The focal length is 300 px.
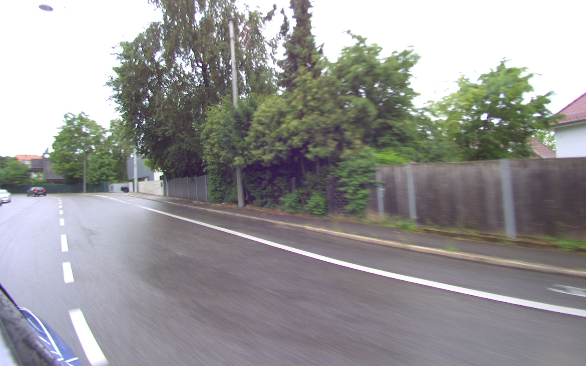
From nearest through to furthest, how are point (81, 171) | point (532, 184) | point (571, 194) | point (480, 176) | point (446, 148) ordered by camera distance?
1. point (571, 194)
2. point (532, 184)
3. point (480, 176)
4. point (446, 148)
5. point (81, 171)

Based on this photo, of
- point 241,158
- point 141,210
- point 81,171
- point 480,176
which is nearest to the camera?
point 480,176

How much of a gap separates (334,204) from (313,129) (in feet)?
9.02

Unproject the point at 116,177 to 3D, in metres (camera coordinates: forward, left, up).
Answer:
(57.88, 32.67, 0.80)

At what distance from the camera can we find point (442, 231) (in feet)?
26.0

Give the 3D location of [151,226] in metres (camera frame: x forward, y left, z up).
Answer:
(11.35, 5.11, -1.60)

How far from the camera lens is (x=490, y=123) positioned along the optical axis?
15.0m

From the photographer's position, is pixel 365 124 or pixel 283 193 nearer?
pixel 365 124

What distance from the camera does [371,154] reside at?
10211 mm

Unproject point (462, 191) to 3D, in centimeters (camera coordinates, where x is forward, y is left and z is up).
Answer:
(778, -446, -23)

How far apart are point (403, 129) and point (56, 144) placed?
62.5 metres

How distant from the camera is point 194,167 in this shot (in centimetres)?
2211

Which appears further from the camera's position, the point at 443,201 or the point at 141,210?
the point at 141,210

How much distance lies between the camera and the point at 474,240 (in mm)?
7230

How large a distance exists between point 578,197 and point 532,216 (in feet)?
2.85

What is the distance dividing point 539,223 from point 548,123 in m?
11.7

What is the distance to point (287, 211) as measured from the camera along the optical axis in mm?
12964

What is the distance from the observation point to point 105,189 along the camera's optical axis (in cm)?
5120

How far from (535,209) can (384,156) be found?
4.10 meters

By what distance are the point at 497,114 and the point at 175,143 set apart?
757 inches

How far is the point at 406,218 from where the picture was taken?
8929 millimetres

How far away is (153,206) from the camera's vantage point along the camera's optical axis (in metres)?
20.6

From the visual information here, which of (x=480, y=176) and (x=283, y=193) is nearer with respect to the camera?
(x=480, y=176)
